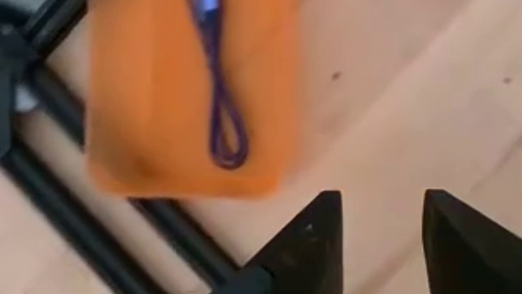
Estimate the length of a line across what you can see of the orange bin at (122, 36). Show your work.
Physical span: about 13.9 cm
Edges: (89, 46), (299, 46)
Span in pixels = 299 - 89 = 210 px
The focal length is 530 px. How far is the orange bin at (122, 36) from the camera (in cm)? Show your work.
Distance = focal length * physical span / span in pixels = 530 * 13.9 / 210 = 35.1 cm
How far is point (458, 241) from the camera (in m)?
0.082
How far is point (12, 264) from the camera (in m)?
0.402
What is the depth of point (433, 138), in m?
0.365
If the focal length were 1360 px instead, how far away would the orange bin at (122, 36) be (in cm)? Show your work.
Distance = focal length * physical span / span in pixels = 1360 * 13.9 / 210 = 90.0 cm
